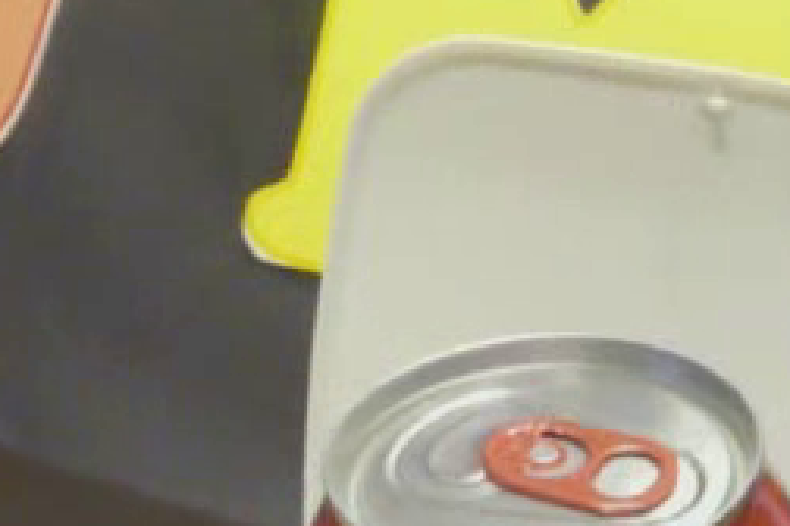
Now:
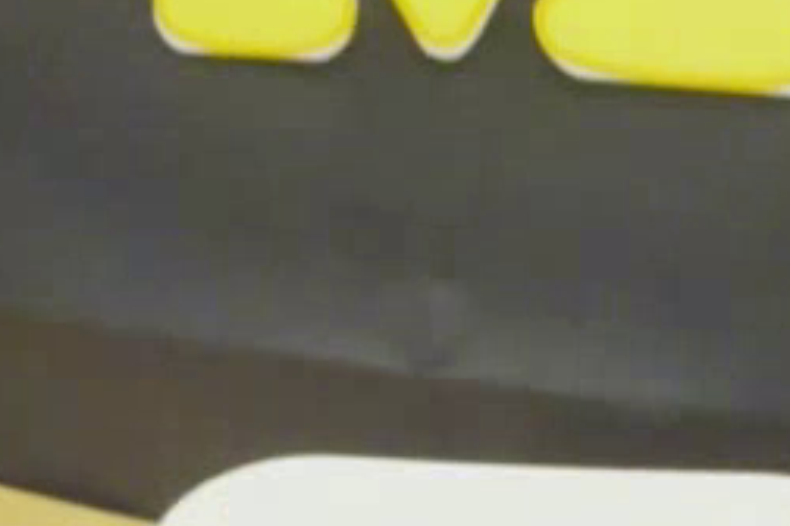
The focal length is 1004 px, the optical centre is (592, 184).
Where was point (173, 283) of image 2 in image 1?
[210, 466]
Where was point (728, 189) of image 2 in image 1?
hidden
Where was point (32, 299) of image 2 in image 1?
[67, 458]
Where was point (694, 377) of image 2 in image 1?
out of view
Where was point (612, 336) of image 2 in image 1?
out of view
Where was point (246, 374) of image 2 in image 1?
out of view
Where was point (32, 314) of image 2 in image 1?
[63, 473]
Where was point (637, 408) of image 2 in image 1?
out of view
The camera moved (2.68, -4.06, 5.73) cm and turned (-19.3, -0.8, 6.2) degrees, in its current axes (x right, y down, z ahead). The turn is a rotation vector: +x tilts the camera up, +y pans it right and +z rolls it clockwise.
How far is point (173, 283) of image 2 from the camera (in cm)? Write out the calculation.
In image 1: (210, 466)
Lens distortion: too large to triangulate
Estimated depth ≈ 52.2 cm
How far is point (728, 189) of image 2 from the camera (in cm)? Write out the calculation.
In image 1: hidden, so can't triangulate
Estimated depth ≈ 47.2 cm
